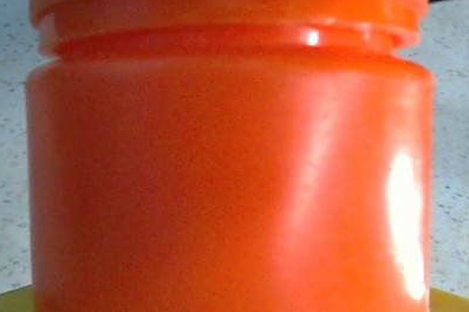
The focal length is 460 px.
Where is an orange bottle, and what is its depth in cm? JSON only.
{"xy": [230, 124], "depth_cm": 4.7}
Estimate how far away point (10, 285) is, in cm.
23.7
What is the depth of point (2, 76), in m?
0.29
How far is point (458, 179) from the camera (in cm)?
34.8
